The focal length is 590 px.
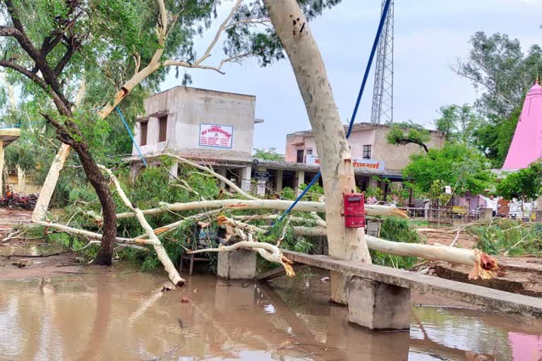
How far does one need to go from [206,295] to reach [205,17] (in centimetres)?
1403

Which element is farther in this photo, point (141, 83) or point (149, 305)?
point (141, 83)

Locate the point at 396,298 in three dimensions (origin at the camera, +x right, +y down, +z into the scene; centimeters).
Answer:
(147, 138, 685)

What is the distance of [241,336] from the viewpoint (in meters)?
6.50

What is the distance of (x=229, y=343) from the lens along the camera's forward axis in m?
6.19

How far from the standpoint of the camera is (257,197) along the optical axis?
1216 centimetres

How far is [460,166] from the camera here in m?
29.9

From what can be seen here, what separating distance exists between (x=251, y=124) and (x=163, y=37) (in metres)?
12.0

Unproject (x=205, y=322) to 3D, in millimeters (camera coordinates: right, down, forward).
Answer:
(-791, 1723, 7094)

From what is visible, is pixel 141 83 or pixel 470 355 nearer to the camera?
pixel 470 355

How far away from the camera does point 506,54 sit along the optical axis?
136 feet

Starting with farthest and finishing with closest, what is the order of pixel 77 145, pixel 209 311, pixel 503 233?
pixel 503 233 → pixel 77 145 → pixel 209 311

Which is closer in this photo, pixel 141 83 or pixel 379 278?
pixel 379 278

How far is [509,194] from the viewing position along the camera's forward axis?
25031 millimetres

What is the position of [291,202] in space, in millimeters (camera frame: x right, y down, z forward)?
(326, 349, 9484)

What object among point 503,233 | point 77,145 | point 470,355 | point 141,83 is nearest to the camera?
point 470,355

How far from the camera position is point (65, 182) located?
26312 mm

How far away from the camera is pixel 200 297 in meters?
8.74

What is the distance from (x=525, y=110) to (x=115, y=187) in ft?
84.4

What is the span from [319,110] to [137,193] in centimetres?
589

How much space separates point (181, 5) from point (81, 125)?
1050 centimetres

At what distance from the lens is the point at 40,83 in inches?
402

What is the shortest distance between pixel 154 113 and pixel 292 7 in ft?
75.5
